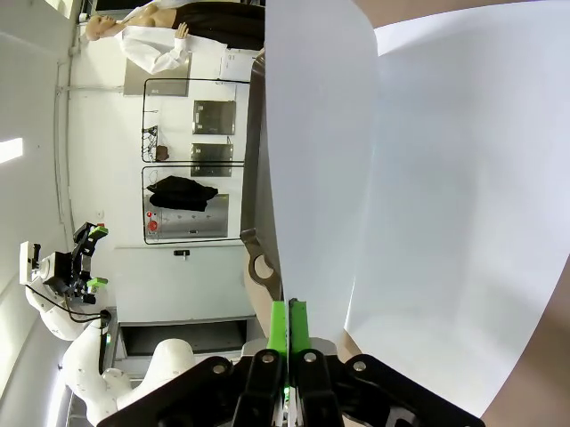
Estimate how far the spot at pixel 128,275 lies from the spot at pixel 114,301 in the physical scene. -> ~2 ft
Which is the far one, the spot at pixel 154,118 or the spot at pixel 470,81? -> I think the spot at pixel 154,118.
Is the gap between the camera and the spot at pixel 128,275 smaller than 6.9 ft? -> no
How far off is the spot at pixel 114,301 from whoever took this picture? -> That's 14 ft.
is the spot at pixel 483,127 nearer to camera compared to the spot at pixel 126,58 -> yes
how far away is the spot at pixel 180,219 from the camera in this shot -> I'd say 13 ft.
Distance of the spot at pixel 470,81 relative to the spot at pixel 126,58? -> approx 13 ft
